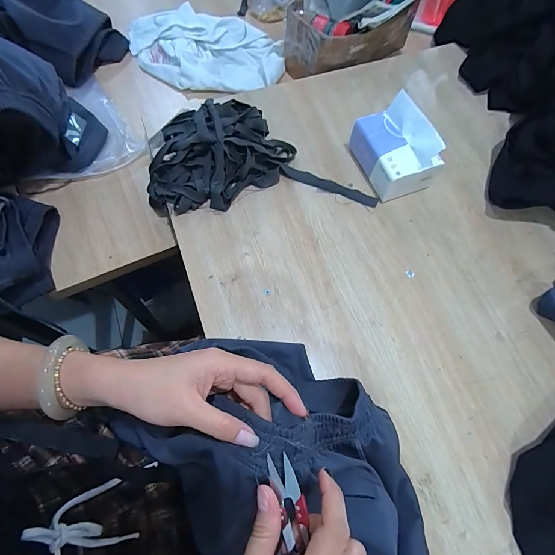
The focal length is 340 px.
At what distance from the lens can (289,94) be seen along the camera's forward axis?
62.1cm

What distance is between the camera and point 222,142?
0.49 meters

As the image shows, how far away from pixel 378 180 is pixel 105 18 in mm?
627

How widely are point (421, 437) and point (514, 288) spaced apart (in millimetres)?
254

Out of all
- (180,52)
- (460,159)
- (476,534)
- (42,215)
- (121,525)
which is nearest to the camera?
(121,525)

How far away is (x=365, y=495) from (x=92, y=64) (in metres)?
0.84

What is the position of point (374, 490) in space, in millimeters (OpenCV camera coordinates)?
(94, 212, 323)

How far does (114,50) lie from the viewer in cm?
68.4

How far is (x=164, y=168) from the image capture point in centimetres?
50.8

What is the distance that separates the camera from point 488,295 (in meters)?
0.49

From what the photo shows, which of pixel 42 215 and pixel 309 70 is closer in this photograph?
pixel 42 215

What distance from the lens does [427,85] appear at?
66.8cm

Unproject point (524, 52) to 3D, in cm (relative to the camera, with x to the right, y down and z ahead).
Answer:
(38.9, -35.3, 60.8)

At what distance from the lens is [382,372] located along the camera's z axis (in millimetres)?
432

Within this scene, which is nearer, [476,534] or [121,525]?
[121,525]

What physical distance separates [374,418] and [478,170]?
1.482 feet

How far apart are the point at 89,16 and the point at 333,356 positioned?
30.28 inches

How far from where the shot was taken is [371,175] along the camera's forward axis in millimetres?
541

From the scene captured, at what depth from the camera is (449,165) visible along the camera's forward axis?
58.5cm

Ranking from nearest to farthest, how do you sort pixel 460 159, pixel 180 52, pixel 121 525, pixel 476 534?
pixel 121 525
pixel 476 534
pixel 460 159
pixel 180 52

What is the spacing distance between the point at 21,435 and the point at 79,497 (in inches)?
3.58

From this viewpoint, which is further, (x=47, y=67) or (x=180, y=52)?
(x=180, y=52)

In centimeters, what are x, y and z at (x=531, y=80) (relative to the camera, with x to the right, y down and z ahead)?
(40.4, -31.1, 61.2)
